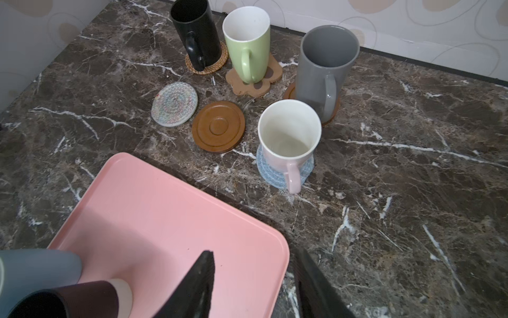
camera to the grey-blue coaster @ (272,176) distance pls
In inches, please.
12 inches
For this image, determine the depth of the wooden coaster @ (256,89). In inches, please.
15 inches
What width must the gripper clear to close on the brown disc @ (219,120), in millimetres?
108 millimetres
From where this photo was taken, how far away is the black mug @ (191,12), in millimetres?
380 millimetres
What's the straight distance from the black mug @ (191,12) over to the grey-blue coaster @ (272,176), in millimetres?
368 millimetres
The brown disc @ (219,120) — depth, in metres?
0.37 metres
